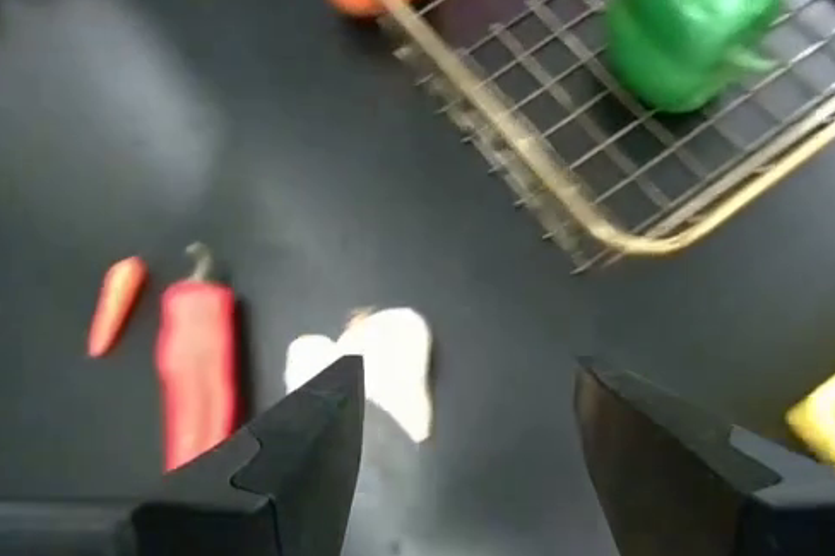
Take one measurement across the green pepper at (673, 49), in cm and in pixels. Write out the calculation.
True size: about 7.0 cm
Edge pixels: (608, 49), (755, 49)
Size in the image = 755 - 608 = 147 px
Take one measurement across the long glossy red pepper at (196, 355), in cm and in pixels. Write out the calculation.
True size: about 3.9 cm
Edge pixels: (156, 357), (235, 355)
Size in the image = sqrt((235 - 156)^2 + (357 - 355)^2) = 79 px
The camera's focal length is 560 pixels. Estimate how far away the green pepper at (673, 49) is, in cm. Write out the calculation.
Distance from the camera = focal length * true size / size in the image = 560 * 7.0 / 147 = 26.7 cm
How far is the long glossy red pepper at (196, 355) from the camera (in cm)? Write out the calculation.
Distance from the camera = focal length * true size / size in the image = 560 * 3.9 / 79 = 27.6 cm
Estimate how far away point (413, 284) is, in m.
0.31
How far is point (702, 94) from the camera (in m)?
0.28
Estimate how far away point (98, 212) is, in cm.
34.6
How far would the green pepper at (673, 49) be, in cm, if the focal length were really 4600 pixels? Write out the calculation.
Distance from the camera = focal length * true size / size in the image = 4600 * 7.0 / 147 = 219.0 cm
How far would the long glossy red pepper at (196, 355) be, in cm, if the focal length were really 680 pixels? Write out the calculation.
Distance from the camera = focal length * true size / size in the image = 680 * 3.9 / 79 = 33.6 cm
